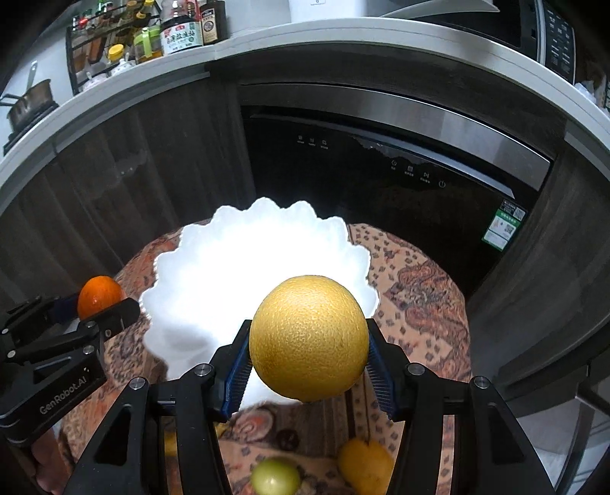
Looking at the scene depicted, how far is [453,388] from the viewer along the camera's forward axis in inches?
2.45

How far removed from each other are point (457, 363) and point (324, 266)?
22.2 centimetres

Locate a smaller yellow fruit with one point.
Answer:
[366,463]

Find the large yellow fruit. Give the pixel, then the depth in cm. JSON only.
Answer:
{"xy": [309, 337], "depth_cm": 8.2}

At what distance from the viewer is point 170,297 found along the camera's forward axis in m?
0.280

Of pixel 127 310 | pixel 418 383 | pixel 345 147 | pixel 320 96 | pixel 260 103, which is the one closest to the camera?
pixel 418 383

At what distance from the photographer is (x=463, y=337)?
0.255 metres

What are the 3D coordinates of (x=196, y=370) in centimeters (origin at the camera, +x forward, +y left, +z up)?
(6.9, 3.9, -3.8)

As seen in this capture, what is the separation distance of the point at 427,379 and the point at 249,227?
1.067ft

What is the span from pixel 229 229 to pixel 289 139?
23.4 cm

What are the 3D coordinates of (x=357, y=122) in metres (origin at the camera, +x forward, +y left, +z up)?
(0.328, -0.080, 0.226)

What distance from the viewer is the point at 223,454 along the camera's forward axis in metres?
0.183

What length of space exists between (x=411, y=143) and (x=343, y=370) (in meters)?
0.340

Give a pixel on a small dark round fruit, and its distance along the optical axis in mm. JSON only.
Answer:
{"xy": [288, 438], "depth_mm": 200}

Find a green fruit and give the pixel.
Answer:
[275, 476]

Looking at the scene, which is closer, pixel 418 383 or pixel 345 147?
pixel 418 383

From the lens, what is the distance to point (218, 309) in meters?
0.301

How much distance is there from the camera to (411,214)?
37.8cm

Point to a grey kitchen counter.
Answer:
[343, 38]

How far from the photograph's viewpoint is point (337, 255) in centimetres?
30.3

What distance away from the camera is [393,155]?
32.6 centimetres

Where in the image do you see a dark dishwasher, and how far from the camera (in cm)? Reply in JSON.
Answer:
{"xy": [381, 171], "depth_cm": 36.1}

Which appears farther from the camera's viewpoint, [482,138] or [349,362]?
[482,138]
